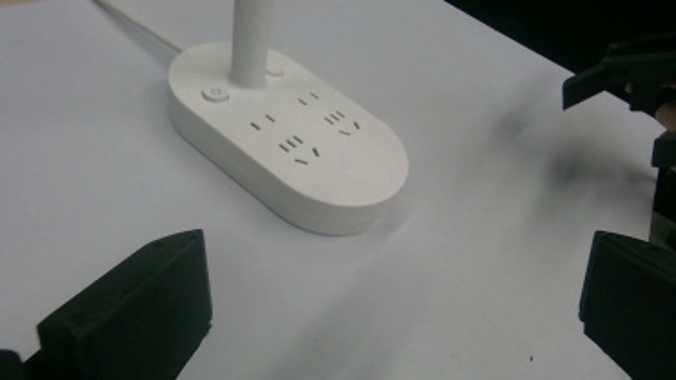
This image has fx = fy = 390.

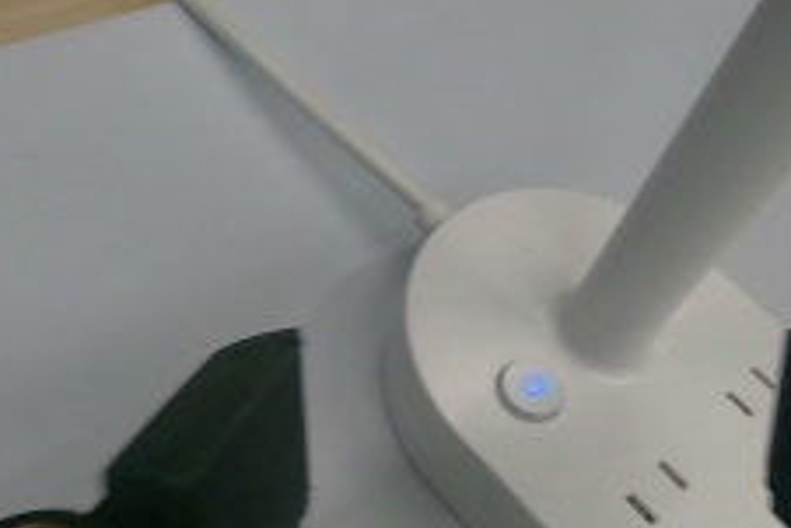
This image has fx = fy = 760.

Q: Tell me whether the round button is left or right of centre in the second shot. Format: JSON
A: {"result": "right"}
